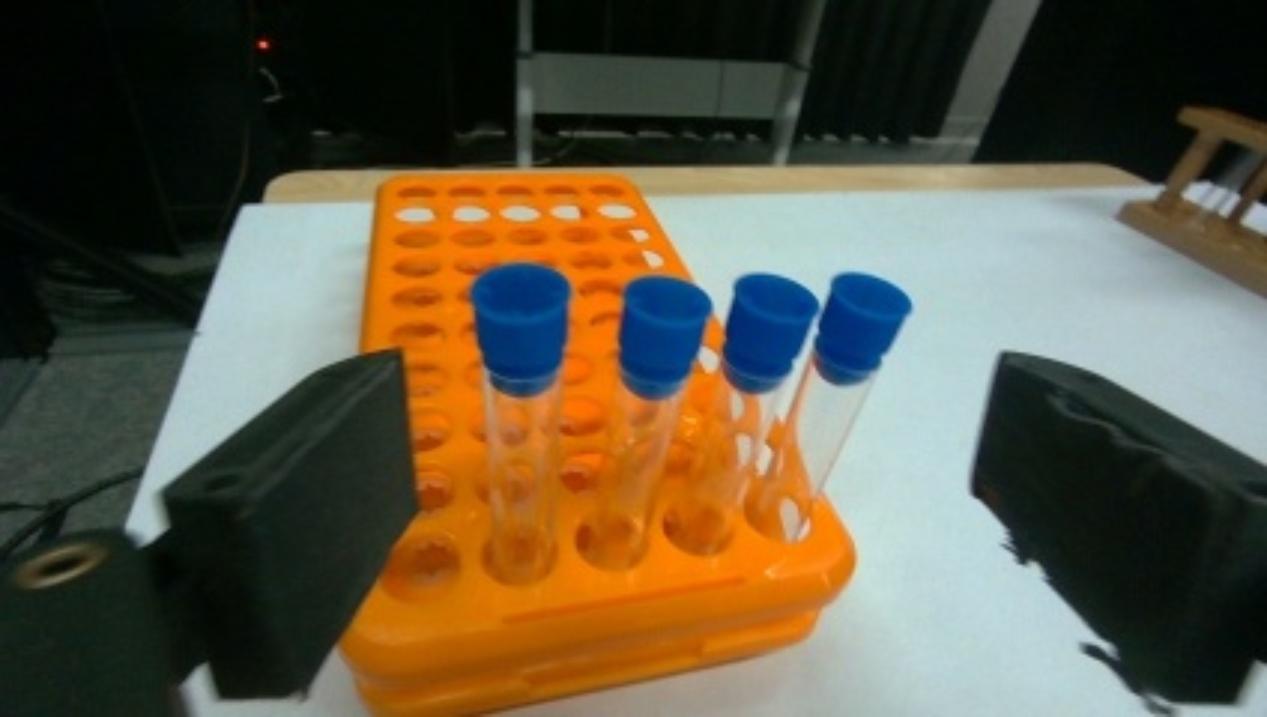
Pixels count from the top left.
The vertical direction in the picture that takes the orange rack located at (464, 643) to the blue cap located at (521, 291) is up.
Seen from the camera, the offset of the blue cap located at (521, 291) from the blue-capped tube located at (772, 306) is 0.045 m left, 0.001 m up and 0.013 m back.
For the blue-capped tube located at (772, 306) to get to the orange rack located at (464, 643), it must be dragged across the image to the left.
